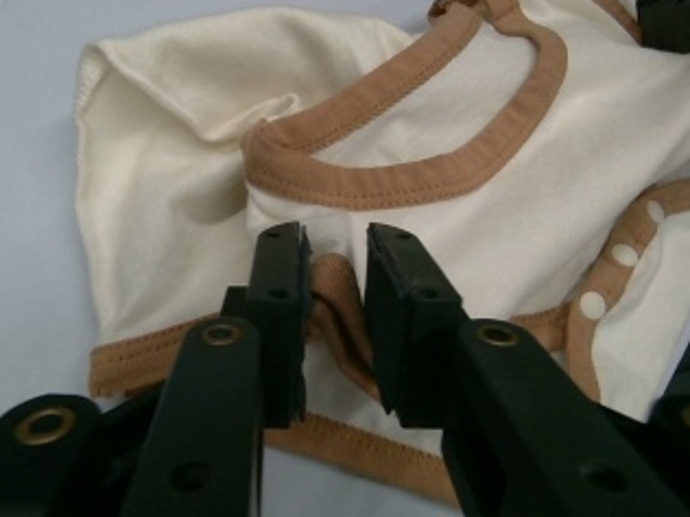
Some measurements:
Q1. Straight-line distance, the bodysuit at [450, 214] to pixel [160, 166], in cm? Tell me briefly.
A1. Measured point to point, the bodysuit at [450, 214] and pixel [160, 166] are 8.5 centimeters apart.

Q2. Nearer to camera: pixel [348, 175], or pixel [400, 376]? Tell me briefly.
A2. Of pixel [348, 175] and pixel [400, 376], the one in front from the camera's view is pixel [400, 376].

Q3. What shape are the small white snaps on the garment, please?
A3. Round

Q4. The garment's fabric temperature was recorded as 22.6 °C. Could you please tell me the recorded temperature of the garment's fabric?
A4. 22.6 °C

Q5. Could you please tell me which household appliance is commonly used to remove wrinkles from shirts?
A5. An iron

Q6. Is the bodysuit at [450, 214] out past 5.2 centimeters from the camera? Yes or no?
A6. Yes

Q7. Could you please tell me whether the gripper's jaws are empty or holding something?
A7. Holding some fabric

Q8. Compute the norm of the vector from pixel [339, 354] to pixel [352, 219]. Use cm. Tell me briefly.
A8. The actual distance between pixel [339, 354] and pixel [352, 219] is close to 3.3 centimeters.

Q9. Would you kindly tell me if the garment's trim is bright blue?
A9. No

